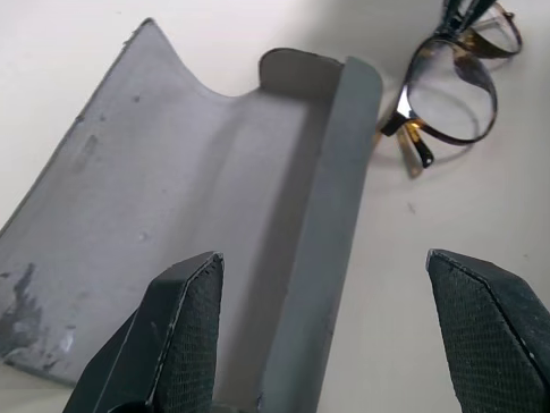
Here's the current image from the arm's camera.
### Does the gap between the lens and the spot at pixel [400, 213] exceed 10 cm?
Yep

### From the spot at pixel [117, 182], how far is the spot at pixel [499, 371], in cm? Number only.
15.8

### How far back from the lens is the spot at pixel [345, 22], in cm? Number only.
26.5

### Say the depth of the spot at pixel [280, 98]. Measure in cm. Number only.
22.4

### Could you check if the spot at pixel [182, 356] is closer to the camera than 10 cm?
Yep

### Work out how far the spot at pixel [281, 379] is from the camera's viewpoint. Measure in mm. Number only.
120

